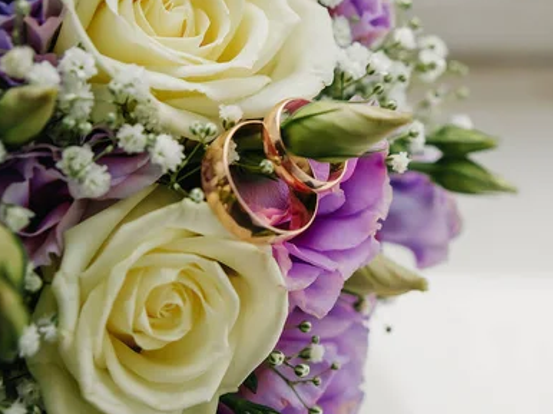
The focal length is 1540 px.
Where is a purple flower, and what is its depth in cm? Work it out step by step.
Location: (330, 232)
Edge pixels: (291, 304), (381, 152)
Apparent size = sqrt((381 - 291)^2 + (304 - 152)^2) = 177 px
True size: about 3.3 cm
Distance = focal length * true size / apparent size = 1540 * 3.3 / 177 = 28.7 cm
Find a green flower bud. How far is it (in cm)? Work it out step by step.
Location: (340, 129)
Edge pixels: (281, 135), (411, 121)
Apparent size = sqrt((411 - 281)^2 + (135 - 121)^2) = 131 px
True size: about 2.2 cm
Distance = focal length * true size / apparent size = 1540 * 2.2 / 131 = 25.9 cm
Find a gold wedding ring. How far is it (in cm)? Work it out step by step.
Location: (284, 169)
Edge pixels: (238, 123), (291, 238)
Apparent size = sqrt((291 - 238)^2 + (238 - 123)^2) = 127 px
True size: about 2.2 cm
Distance = focal length * true size / apparent size = 1540 * 2.2 / 127 = 26.7 cm
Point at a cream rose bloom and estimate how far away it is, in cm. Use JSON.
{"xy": [155, 323], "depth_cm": 26.9}
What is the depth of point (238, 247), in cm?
26.7
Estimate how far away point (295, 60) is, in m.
0.285
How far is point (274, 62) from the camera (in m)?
0.286
